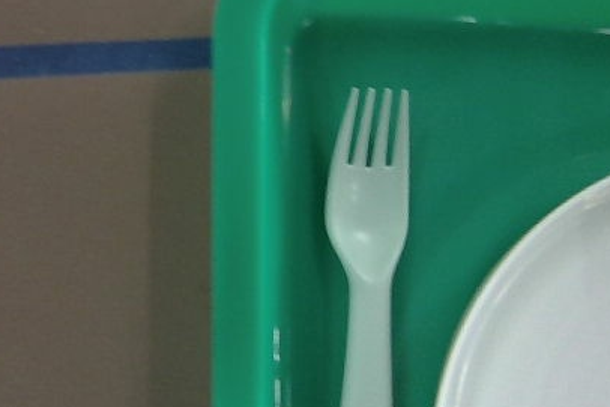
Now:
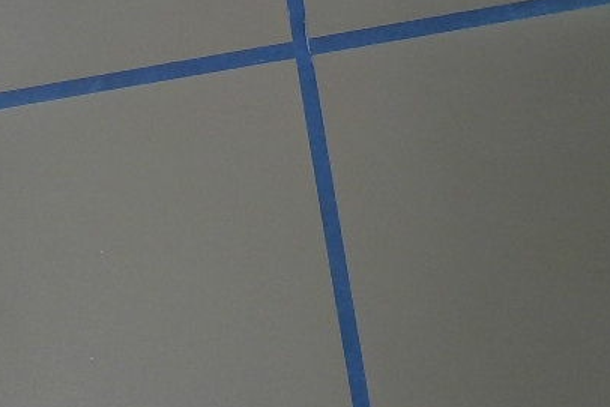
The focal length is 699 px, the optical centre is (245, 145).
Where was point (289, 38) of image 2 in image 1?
out of view
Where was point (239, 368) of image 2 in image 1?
out of view
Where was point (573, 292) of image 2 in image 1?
out of view
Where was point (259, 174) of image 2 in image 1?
out of view
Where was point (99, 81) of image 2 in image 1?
out of view
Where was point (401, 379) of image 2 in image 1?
out of view
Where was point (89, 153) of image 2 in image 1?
out of view
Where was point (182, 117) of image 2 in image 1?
out of view
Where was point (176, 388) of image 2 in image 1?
out of view
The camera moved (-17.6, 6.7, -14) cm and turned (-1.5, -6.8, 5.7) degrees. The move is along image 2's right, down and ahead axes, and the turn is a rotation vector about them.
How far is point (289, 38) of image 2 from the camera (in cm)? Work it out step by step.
Match in image 1: out of view, so can't triangulate
Estimated depth ≈ 41.5 cm
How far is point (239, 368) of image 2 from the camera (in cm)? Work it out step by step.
Match in image 1: out of view, so can't triangulate
Estimated depth ≈ 42.1 cm
